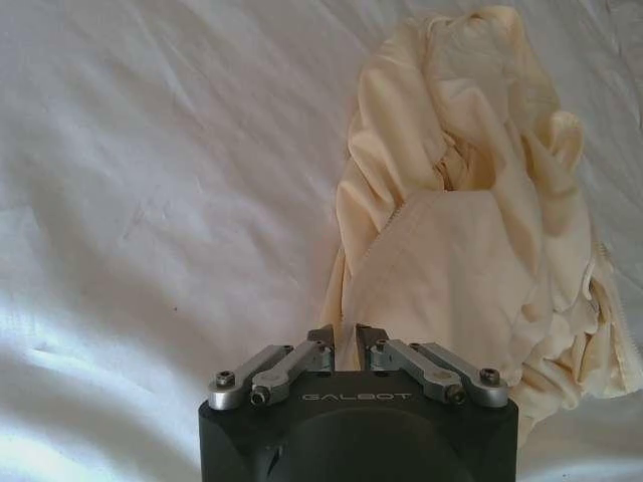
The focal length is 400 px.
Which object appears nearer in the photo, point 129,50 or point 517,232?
point 129,50

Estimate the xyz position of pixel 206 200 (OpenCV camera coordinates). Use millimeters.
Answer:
(-72, -28, 243)

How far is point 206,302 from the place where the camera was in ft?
0.75

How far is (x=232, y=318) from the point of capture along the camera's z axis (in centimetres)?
23.5

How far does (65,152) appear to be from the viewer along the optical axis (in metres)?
0.21

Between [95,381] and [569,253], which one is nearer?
[95,381]

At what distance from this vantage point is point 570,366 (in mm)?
356

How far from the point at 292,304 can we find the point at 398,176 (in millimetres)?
123

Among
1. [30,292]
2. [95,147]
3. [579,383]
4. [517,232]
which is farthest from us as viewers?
[579,383]

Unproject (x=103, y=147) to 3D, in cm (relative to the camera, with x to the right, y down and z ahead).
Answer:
(-12.2, -5.5, 21.7)

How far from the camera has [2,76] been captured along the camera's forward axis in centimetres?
19.1

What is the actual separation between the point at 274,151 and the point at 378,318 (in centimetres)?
13.5

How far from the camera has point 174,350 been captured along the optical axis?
0.21 m

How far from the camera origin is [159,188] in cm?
22.9

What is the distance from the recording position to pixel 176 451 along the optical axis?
203mm

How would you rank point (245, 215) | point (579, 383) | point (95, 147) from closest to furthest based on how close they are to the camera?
point (95, 147) → point (245, 215) → point (579, 383)

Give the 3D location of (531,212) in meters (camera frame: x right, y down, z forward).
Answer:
(0.162, -0.026, 0.306)

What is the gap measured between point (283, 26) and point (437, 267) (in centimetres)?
21.9

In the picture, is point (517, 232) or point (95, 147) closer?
point (95, 147)

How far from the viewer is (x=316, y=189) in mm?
290

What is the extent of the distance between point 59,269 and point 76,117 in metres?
0.08

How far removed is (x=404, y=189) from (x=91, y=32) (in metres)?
0.22

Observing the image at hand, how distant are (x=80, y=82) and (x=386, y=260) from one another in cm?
20.4
